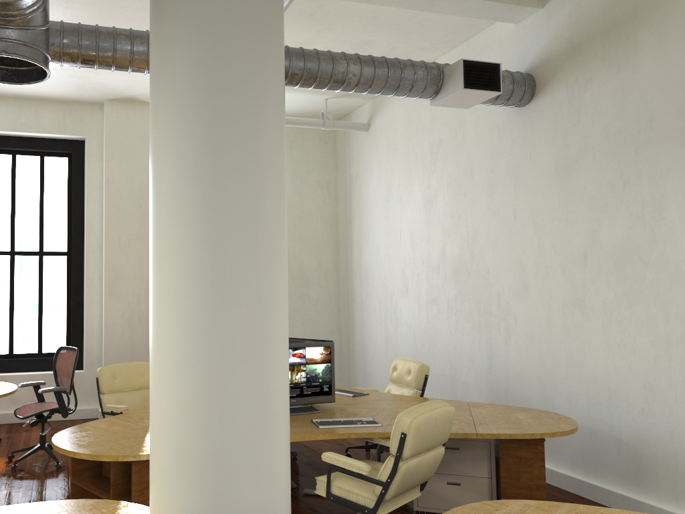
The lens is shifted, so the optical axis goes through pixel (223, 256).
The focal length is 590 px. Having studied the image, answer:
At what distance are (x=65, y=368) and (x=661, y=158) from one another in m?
5.61

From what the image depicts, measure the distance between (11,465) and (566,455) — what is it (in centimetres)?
518

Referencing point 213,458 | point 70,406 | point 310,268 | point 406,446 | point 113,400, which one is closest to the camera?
point 213,458

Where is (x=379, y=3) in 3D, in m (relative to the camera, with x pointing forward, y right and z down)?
(5.31, 1.39, -2.27)

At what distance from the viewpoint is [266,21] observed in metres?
2.12

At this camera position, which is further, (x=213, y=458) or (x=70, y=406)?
(x=70, y=406)

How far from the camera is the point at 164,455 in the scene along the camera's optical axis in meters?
2.04

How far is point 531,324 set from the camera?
5535mm

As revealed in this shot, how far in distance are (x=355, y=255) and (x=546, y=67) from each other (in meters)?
3.97

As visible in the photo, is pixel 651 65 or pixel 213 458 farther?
pixel 651 65

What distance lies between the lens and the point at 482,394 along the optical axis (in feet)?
20.2

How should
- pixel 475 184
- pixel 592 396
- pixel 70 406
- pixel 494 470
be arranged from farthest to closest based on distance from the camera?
pixel 70 406 → pixel 475 184 → pixel 592 396 → pixel 494 470

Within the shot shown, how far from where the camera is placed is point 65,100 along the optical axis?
8.34 m

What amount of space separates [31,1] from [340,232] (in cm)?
671

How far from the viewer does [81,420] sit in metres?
8.07

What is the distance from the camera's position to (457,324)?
657 cm

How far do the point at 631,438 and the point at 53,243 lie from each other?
12919 mm

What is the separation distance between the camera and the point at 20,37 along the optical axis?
357 cm

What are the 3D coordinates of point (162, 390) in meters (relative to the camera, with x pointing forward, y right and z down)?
(2.06, -0.21, 0.46)

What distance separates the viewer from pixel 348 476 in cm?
385

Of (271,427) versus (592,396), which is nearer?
(271,427)

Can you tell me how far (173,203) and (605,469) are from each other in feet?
15.2

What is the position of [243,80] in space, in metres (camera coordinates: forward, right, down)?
(2.05, 0.07, -0.61)
